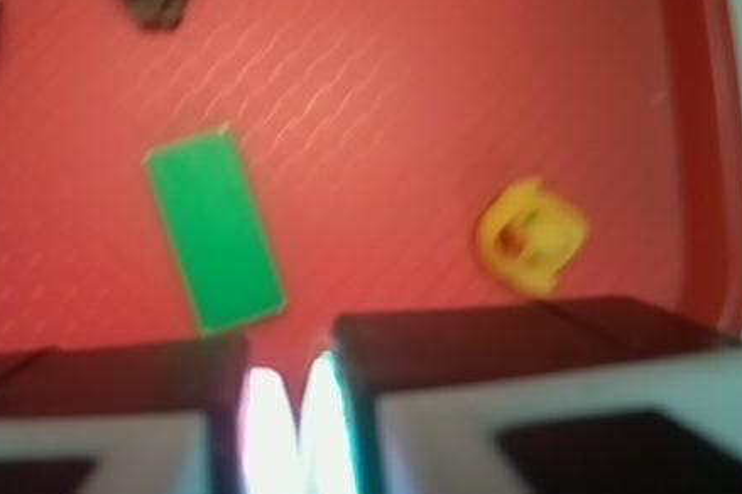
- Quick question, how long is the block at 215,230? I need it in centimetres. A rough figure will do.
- It comes to about 6 cm.
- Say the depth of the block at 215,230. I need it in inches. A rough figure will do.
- 7 in, roughly.
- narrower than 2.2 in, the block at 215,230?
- yes
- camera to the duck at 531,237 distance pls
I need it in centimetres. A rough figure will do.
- About 19 cm from the camera.
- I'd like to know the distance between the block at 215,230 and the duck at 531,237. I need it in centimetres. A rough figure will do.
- That's roughly 11 cm.
